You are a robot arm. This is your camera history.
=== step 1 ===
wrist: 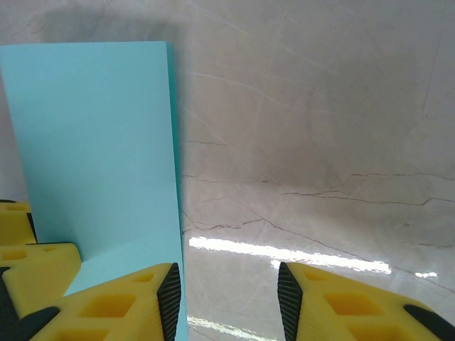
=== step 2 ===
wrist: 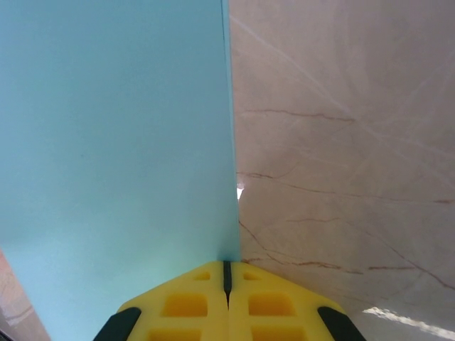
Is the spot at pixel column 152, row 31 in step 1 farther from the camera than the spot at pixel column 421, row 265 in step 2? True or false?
True

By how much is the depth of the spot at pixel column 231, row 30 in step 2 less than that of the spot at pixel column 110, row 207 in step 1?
8.3 centimetres

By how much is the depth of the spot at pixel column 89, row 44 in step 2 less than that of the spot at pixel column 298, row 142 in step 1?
2.9 centimetres

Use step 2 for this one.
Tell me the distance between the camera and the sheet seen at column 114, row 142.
9.1 centimetres

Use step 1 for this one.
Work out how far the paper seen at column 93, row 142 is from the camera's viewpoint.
13.5 centimetres

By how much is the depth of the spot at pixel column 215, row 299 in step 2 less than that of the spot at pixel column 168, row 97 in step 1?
5.9 centimetres

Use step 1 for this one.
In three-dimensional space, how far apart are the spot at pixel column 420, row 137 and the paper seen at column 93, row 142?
13.6 centimetres

